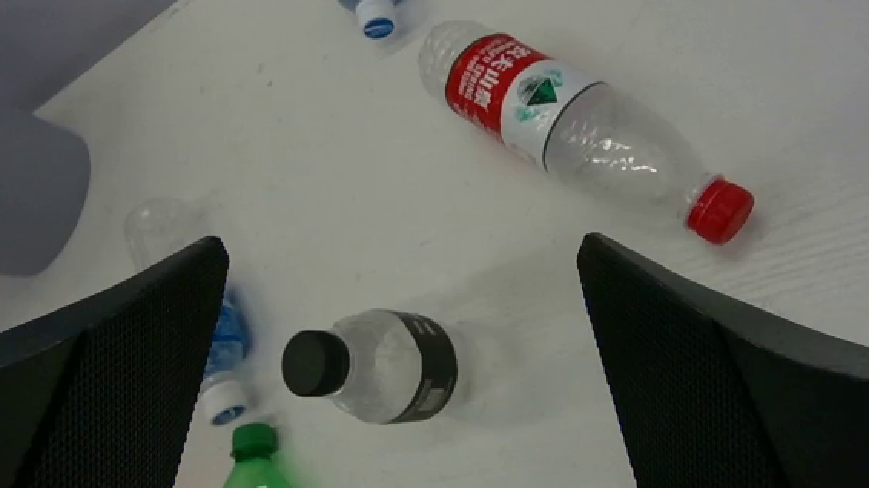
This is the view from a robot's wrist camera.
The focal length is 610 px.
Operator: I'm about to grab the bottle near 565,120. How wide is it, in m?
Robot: about 0.058 m
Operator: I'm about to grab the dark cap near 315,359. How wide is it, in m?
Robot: about 0.034 m
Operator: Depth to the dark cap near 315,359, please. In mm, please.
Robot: about 291 mm
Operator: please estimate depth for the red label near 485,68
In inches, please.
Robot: about 14.9 in
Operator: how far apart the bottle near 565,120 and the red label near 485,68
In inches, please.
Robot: about 2.6 in
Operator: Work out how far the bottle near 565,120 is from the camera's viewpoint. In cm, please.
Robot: about 34.0 cm
